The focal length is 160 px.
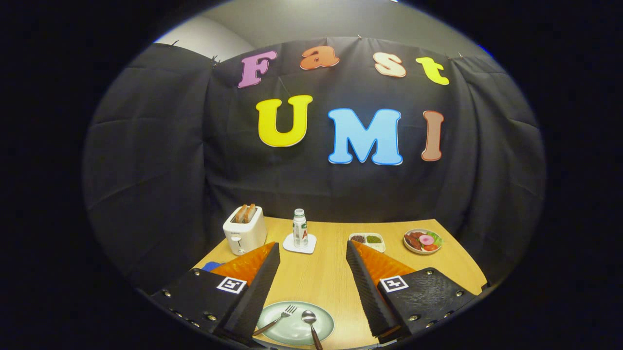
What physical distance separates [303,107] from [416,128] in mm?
430

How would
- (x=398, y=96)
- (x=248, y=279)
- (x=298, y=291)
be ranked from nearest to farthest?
(x=248, y=279) < (x=298, y=291) < (x=398, y=96)

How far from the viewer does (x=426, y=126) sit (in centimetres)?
45.8

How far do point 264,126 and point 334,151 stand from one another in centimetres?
29.3

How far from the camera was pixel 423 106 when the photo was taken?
44.3cm

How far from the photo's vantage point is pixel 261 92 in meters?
0.530

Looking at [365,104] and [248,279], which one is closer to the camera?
[248,279]

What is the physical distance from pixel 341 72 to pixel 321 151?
1.239ft

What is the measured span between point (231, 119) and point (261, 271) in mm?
689

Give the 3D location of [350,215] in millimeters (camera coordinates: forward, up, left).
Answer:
(591, -172, -134)

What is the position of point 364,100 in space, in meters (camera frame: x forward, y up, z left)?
(0.485, 0.317, -0.175)

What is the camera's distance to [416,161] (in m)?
0.503

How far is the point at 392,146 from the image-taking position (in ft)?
1.645

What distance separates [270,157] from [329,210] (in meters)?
0.326

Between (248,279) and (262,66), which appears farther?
(262,66)

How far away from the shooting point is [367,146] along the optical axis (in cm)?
51.5

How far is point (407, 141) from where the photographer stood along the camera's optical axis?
483 millimetres

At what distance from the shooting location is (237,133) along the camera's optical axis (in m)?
0.579

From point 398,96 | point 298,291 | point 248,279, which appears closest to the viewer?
point 248,279

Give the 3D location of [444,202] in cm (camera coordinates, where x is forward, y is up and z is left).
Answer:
(51.6, -13.1, -57.4)

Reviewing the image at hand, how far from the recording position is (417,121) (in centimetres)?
46.1

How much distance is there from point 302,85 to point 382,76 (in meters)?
0.321
